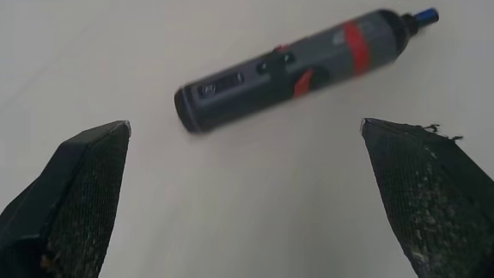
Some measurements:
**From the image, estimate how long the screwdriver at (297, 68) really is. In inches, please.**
6.7

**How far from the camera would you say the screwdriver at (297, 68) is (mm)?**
202

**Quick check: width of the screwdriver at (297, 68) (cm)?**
3.3

